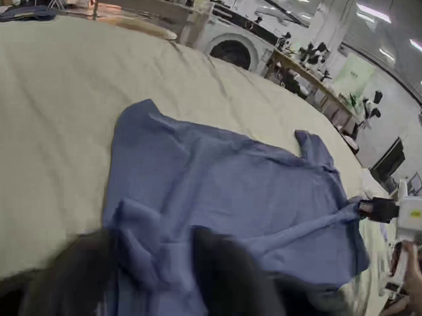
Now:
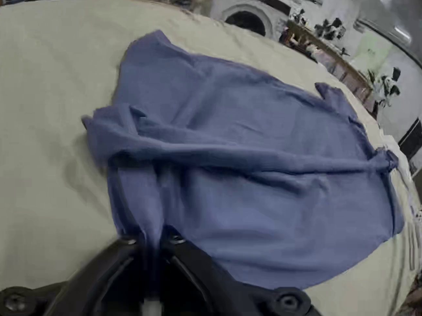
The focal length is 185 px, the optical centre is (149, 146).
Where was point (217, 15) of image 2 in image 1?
[205, 45]
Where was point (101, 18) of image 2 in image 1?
[91, 64]
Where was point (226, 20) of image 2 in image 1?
[213, 50]
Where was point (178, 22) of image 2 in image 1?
[167, 65]
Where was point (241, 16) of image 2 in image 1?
[228, 43]
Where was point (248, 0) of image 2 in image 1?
[236, 29]
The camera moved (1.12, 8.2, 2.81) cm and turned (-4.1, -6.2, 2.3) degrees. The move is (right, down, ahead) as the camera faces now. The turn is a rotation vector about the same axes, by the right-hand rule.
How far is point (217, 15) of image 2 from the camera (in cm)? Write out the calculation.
Same point in image 1: (205, 45)
Lens distortion: too large to triangulate
Depth by eye ≈ 106.6 cm
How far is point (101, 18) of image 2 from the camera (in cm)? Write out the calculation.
Same point in image 1: (91, 64)
Lens distortion: too large to triangulate
Depth by eye ≈ 34.7 cm
